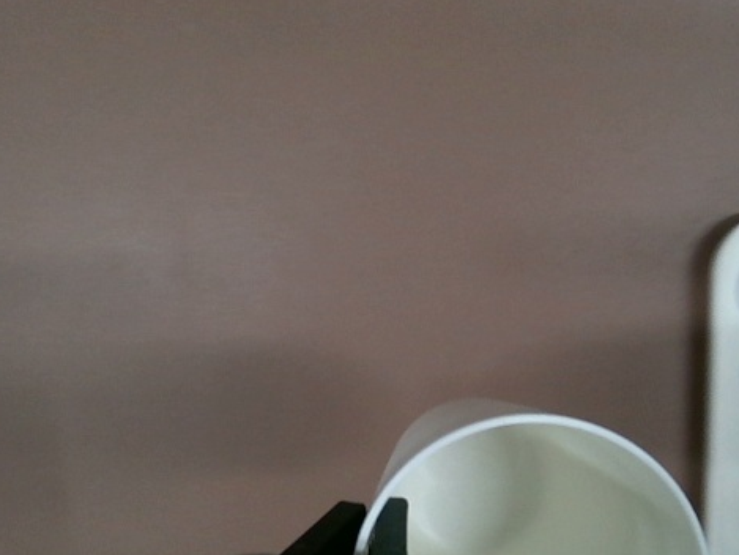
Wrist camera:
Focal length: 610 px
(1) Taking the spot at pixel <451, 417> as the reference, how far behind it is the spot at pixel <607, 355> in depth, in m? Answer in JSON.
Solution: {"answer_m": 0.147}
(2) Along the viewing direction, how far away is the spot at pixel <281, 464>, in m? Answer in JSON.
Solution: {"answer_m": 0.351}
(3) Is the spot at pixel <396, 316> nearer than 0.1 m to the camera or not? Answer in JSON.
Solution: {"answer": false}
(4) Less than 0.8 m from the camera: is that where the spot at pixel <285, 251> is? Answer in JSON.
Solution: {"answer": true}
